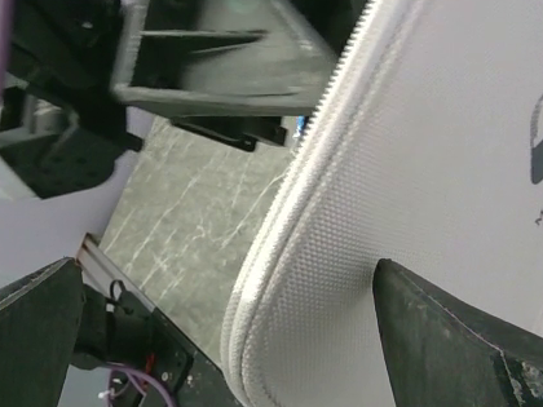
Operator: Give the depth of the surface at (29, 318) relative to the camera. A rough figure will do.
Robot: 0.11 m
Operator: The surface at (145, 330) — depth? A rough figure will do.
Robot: 0.65 m
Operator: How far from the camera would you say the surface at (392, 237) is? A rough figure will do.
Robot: 0.15 m
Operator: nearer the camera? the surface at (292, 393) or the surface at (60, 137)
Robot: The surface at (292, 393)
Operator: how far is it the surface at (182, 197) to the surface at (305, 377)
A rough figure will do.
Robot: 0.60 m
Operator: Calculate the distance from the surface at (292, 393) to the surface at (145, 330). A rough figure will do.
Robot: 0.55 m
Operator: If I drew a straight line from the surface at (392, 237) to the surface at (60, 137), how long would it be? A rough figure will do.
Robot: 0.21 m
